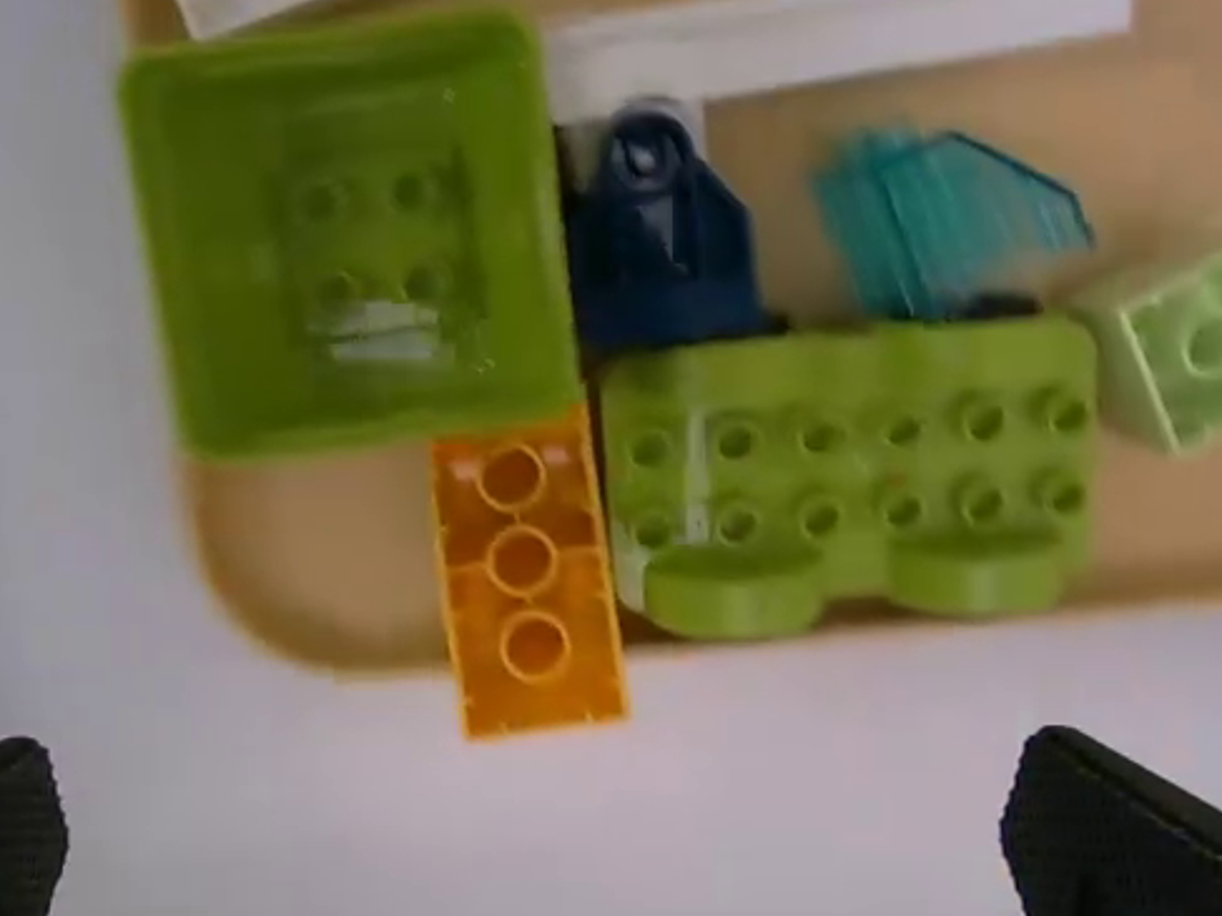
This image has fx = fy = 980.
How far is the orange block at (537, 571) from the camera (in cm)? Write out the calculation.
Physical size: about 3.1 cm
Edge pixels: (443, 584), (609, 562)
Size in the image = sqrt((609 - 443)^2 + (584 - 562)^2) = 167 px
Depth = focal length * physical size / size in the image = 980 * 3.1 / 167 = 18.2 cm
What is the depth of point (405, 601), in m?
0.209
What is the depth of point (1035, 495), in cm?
18.4
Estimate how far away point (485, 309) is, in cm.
17.6
